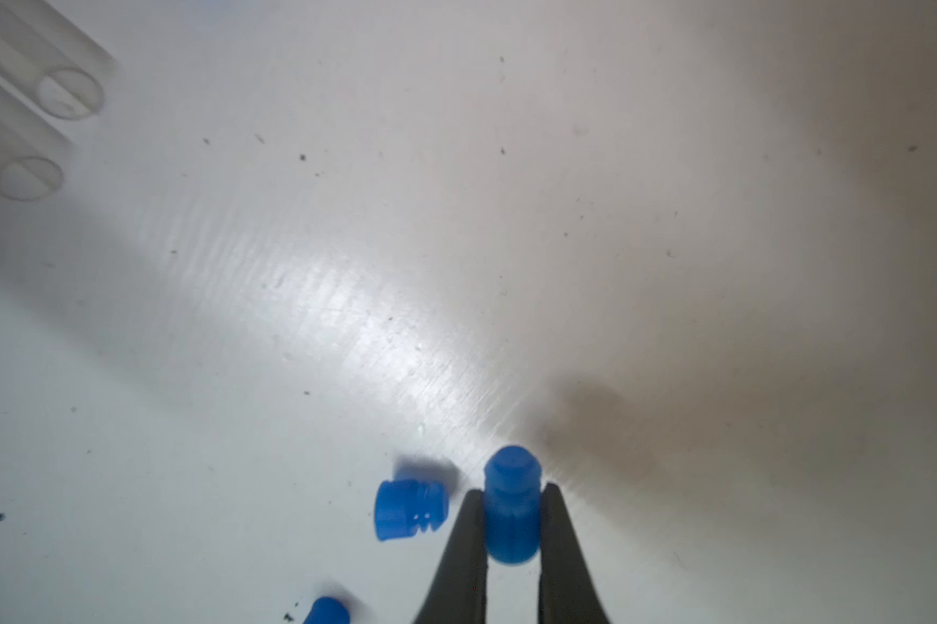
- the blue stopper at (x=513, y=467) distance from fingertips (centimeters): 1.8
